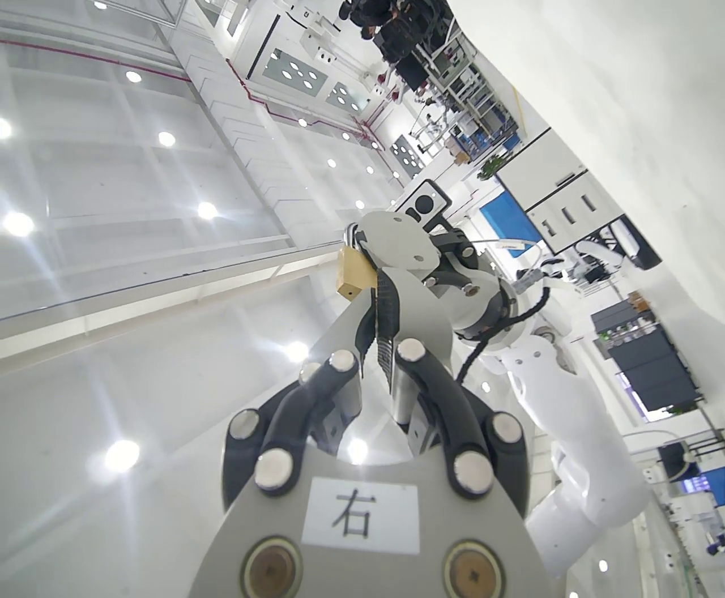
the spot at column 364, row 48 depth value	15.4 ft
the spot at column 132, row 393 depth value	6.3 ft
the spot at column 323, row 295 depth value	12.2 ft
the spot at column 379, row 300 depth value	0.4 ft
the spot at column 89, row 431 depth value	5.4 ft
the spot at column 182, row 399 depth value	7.0 ft
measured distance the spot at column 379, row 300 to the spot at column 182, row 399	8.8 ft
